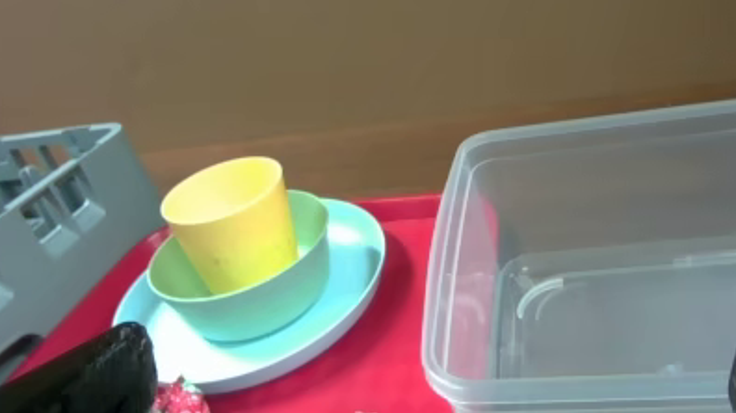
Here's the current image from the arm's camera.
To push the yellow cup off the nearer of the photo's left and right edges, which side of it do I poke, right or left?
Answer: Right
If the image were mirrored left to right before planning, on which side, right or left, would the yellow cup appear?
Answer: Right
